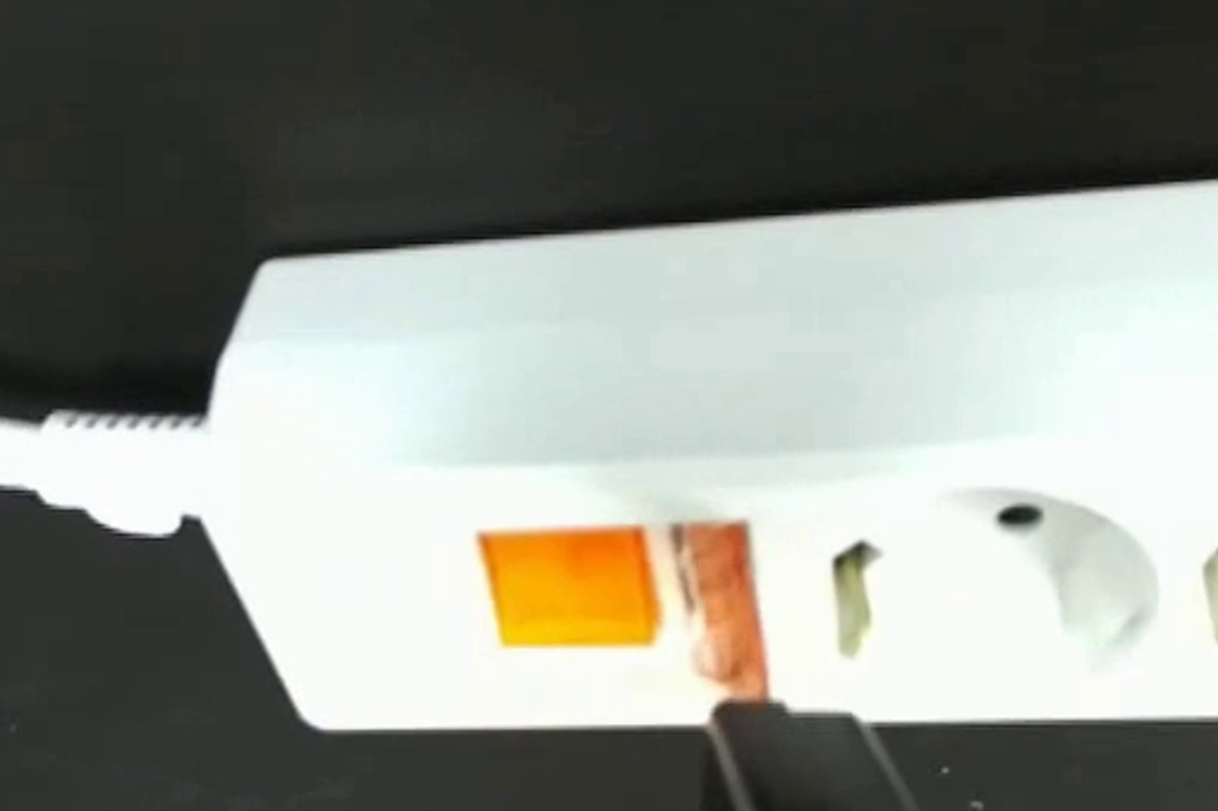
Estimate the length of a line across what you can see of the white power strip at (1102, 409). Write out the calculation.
True size ~ 6.1 cm
Endpoints: (1100, 192), (1107, 716)
Size in the image = sqrt((1107 - 1100)**2 + (716 - 192)**2) = 524 px
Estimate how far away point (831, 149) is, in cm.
19.7
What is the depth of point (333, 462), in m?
0.202
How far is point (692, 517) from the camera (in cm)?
19.4
